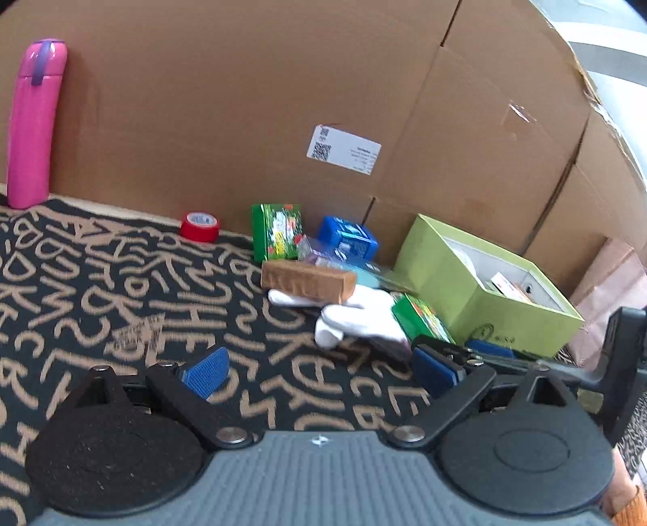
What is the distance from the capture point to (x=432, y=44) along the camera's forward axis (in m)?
0.250

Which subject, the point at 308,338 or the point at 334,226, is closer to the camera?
the point at 308,338

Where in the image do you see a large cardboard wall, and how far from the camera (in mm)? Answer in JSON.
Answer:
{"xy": [282, 101], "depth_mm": 277}

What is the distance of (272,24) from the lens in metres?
0.224

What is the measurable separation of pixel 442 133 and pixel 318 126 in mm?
155

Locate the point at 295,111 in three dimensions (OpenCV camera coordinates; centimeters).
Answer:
(-2.4, -17.3, 28.6)

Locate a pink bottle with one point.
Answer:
(34, 126)

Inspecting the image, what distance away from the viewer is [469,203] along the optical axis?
388 millimetres

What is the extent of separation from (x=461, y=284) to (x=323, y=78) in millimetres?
255

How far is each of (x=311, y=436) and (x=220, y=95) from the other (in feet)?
1.037

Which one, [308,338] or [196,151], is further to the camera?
[196,151]

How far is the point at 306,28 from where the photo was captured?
231 millimetres

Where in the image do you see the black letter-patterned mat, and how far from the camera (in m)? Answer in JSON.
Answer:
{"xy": [100, 291], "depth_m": 0.194}

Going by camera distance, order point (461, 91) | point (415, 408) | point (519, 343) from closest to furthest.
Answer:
point (415, 408) < point (461, 91) < point (519, 343)

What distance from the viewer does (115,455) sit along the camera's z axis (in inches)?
1.76

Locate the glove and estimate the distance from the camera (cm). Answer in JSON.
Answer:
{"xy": [356, 316], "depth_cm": 22.9}

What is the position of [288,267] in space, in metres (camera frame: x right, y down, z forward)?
(-0.026, -0.006, 0.264)

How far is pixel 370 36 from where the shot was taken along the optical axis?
0.794ft

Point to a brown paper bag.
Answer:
(610, 291)

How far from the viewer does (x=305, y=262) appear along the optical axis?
28.1cm

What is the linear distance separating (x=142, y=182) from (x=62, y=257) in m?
0.138

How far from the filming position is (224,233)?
1.128ft
